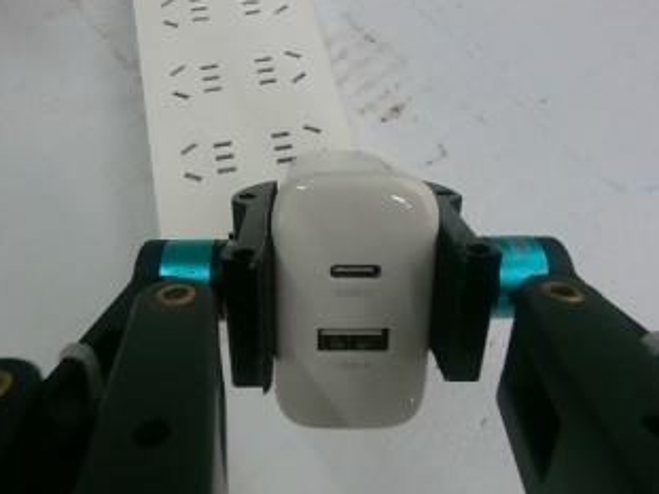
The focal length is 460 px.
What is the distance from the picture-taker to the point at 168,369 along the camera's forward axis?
57 mm

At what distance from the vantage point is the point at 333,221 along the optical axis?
0.092m

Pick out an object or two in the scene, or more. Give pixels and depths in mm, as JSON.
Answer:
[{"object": "white power strip", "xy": [242, 109], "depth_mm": 203}, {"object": "white charger", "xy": [350, 300], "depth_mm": 96}]

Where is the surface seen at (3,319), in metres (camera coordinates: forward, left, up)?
(0.190, 0.141, -0.031)

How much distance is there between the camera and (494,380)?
0.664ft

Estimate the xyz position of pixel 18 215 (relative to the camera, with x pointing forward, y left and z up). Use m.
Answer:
(0.206, 0.146, 0.015)

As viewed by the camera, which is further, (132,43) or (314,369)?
(132,43)

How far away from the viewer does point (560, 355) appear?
62mm

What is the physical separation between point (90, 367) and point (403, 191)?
6.3 cm

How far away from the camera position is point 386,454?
0.617 ft

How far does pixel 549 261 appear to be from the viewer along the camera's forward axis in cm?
8.6

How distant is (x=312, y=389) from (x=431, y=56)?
0.220 metres

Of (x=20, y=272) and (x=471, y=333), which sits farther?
(x=20, y=272)

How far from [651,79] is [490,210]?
0.136m

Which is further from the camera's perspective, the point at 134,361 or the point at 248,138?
the point at 248,138

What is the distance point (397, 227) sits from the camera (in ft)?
0.304

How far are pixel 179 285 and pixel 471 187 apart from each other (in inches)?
7.40

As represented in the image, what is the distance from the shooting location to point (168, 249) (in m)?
0.089
